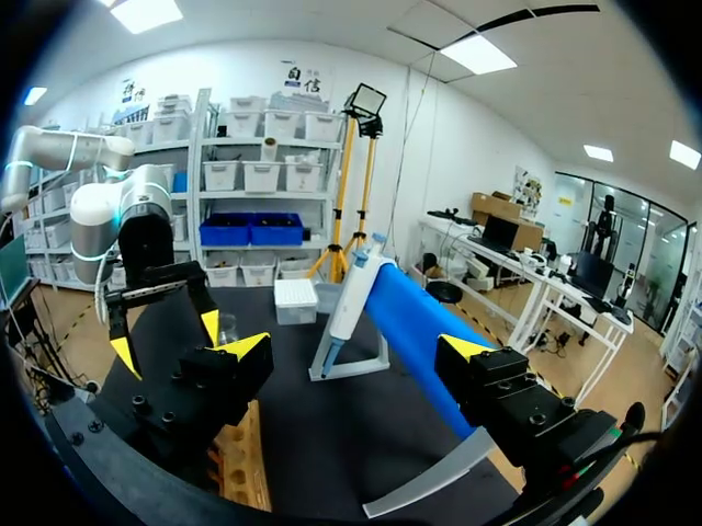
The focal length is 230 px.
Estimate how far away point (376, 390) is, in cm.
38.6
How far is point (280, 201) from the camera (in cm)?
218.3
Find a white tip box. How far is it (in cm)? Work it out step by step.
Position in the image: (294, 301)
Opposite edges: (274, 303), (318, 300)
Size in the image = √((318 − 274)² + (303 − 300)²) = 44 px
Physical size ≈ 10.8 cm
Depth = focal length × physical size ÷ size in the image = 230 × 10.8 ÷ 44 = 56.5 cm
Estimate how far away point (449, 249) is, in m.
3.005
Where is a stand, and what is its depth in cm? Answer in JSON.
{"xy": [383, 356], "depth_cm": 43.3}
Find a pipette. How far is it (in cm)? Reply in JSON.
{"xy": [353, 289], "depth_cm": 27.6}
